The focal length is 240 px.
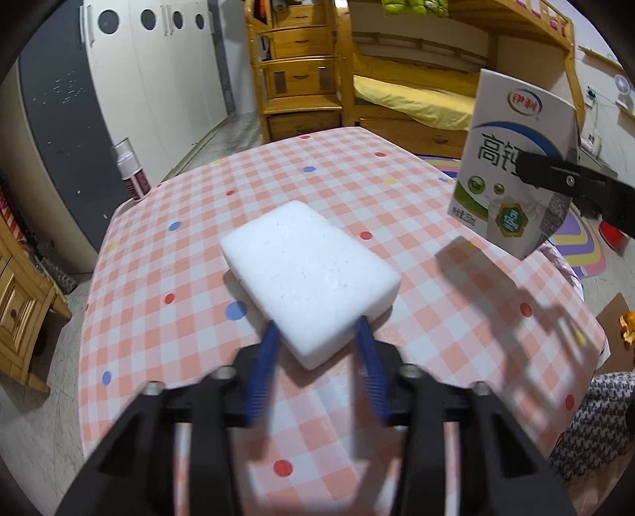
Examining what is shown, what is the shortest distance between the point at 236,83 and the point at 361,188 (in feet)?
8.65

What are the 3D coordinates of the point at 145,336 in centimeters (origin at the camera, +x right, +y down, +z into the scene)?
(-12.4, 4.9, 14.0)

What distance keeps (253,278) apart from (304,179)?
0.530 feet

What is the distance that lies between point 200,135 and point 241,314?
75.20 inches

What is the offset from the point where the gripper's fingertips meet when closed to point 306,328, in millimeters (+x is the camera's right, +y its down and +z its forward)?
(-4, -8, -22)

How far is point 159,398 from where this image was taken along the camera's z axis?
5.9cm

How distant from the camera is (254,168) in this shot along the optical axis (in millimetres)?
284

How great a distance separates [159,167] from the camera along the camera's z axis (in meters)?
1.10

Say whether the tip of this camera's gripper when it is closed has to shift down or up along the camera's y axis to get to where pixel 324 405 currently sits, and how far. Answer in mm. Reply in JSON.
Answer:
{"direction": "down", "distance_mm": 35}

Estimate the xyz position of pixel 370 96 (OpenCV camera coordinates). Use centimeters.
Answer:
(26.2, -83.1, 94.8)

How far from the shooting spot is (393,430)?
0.321 feet

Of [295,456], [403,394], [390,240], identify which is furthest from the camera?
[390,240]

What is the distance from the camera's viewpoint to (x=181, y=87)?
111.7 centimetres

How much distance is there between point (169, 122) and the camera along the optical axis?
1101 mm

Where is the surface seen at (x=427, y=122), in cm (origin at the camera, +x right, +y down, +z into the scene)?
(57.8, -76.5, 101.8)

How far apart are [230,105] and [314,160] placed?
242.6 cm

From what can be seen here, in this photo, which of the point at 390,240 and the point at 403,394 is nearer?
the point at 403,394

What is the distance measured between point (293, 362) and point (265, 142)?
1.33 m

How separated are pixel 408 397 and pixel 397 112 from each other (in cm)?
132.1

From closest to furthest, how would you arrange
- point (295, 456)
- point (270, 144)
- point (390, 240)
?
point (295, 456) < point (390, 240) < point (270, 144)

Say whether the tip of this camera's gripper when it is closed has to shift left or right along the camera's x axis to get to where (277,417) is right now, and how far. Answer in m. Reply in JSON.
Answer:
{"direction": "left", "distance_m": 0.020}

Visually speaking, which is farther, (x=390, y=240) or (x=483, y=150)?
(x=390, y=240)

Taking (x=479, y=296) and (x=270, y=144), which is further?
(x=270, y=144)

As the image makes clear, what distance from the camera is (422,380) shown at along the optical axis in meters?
0.07

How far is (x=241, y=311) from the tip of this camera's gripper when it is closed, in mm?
52

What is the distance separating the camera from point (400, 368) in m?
0.08

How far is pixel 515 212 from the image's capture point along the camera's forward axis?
4.17 inches
